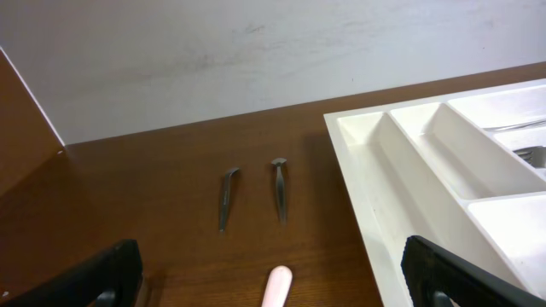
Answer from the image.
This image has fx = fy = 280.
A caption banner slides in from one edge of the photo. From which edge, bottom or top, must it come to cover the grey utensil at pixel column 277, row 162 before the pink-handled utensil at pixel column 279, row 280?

top

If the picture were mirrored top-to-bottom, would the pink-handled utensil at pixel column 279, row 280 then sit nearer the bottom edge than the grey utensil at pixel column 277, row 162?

no

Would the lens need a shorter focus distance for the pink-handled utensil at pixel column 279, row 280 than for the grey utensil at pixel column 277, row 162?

yes

